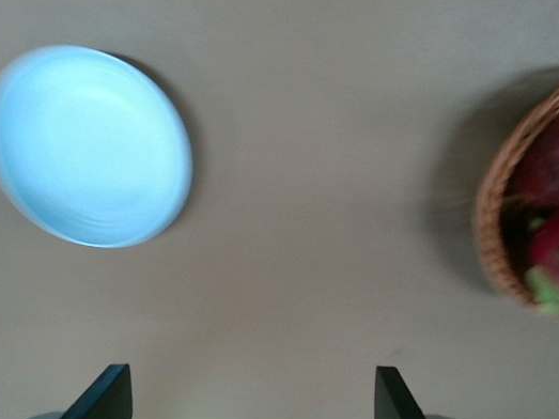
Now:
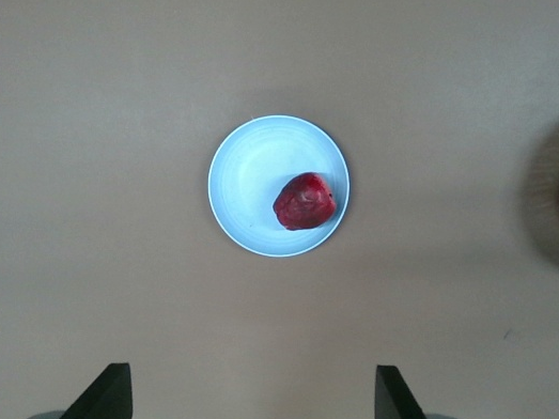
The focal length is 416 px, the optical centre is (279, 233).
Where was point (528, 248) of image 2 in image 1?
[431, 255]
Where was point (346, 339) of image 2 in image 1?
[201, 344]
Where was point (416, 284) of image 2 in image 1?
[286, 289]
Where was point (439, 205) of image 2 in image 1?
[319, 193]
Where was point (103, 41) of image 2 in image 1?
out of view
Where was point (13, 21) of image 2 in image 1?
out of view
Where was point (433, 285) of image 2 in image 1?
[308, 291]
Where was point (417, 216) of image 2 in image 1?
[289, 204]
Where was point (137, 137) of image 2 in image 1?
out of view
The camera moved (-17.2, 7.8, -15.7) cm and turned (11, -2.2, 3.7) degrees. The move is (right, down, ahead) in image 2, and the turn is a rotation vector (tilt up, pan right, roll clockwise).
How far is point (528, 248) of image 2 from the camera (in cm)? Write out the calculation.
In image 1: (431, 255)
Lens distortion: small
Without the rotation = (431, 255) rotated by (-11, 2.2, -3.7) degrees = (458, 327)
Disparity in y = 327 − 248 = 79 px
Pixels from centre = 327 − 233 = 94 px
Depth = (focal length × move down − pixels from centre × move ahead) ÷ disparity = (416 × 7.8 − 94 × (-15.7)) ÷ 79 = (3244.8 − (-1475.8)) ÷ 79 = 4720.6 ÷ 79 = 59.8 cm
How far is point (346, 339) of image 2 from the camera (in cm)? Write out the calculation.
In image 1: (201, 344)
Lens distortion: small
Without the rotation = (201, 344) rotated by (-11, 2.2, -3.7) degrees = (223, 439)
Disparity in x = 223 − 346 = -123 px
Pixels from centre = 223 − 279 = -56 px
Depth = (focal length × move right − pixels from centre × move ahead) ÷ disparity = (416 × (-17.2) − (-56) × (-15.7)) ÷ (-123) = (-7155.2 − 879.2) ÷ (-123) = -8034.4 ÷ (-123) = 65.3 cm
